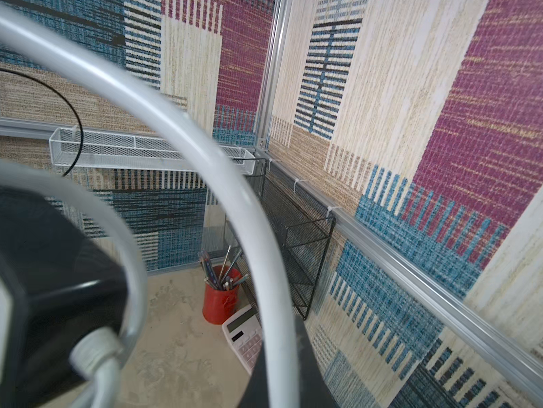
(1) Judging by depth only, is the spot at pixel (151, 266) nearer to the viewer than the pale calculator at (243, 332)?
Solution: No
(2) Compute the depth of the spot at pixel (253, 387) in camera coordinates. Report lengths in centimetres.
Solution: ~6.3 cm
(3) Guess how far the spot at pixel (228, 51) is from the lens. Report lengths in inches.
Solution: ~24.6 in
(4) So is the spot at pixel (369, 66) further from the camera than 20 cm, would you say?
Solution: Yes
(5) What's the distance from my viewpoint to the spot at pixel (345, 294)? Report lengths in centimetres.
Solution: ~51.2 cm
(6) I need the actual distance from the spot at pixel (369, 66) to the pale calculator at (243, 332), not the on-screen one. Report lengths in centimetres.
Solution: ~63.3 cm
